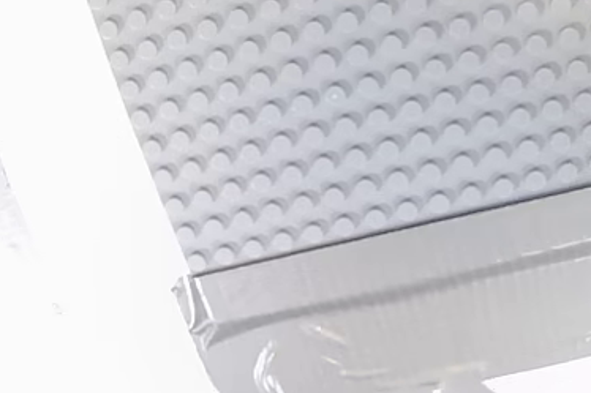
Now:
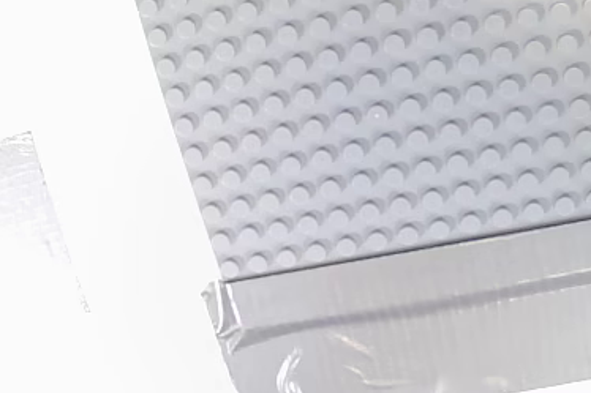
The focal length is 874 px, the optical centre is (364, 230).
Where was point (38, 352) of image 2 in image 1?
[15, 357]
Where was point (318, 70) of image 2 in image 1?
[272, 53]
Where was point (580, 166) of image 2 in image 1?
[550, 137]
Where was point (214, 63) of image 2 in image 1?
[167, 53]
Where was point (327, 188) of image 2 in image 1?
[289, 174]
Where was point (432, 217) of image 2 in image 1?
[399, 198]
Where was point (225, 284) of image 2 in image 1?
[193, 279]
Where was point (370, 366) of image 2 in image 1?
[346, 356]
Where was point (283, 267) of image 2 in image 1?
[251, 258]
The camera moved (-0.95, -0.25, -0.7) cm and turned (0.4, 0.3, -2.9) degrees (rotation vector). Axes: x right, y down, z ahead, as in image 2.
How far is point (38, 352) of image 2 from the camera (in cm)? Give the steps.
In image 1: (15, 357)
Lens distortion: too large to triangulate
Depth ~ 25.6 cm
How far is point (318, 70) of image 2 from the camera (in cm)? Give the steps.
In image 1: (272, 53)
Lens distortion: small
With the camera's turn undone = (272, 53) rotated by (-0.4, -0.3, 2.9) degrees = (276, 55)
Disparity in x = 276 - 318 = -42 px
Pixels from centre = 276 - 364 = -88 px
Depth = (focal length * move right - pixels from centre * move ahead) / disparity = (874 * (-0.95) - (-88) * (-0.7)) / (-42) = (-830.3 - 61.6) / (-42) = -891.9 / (-42) = 21.2 cm
